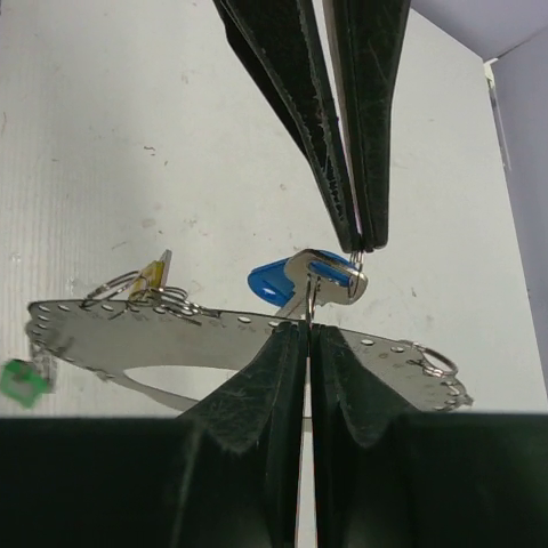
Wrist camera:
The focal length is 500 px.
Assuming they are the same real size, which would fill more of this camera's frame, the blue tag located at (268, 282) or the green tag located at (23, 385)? the blue tag
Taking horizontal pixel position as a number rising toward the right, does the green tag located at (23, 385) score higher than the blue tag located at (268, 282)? no
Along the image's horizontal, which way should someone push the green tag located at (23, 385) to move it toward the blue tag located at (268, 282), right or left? right
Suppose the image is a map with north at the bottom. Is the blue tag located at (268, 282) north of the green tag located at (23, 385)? no
